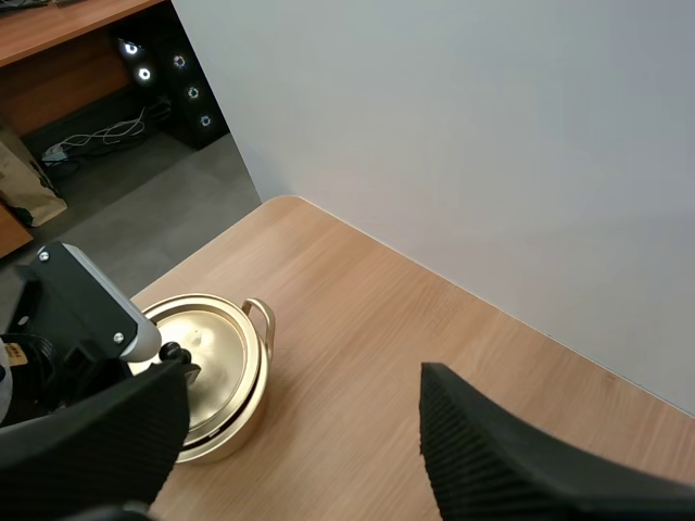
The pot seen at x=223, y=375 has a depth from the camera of 428 mm.
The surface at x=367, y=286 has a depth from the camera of 574 mm.
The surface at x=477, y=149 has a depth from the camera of 386 mm.
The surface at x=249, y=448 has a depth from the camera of 447 mm.
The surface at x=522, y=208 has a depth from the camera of 393 mm.
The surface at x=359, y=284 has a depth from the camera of 575 mm.
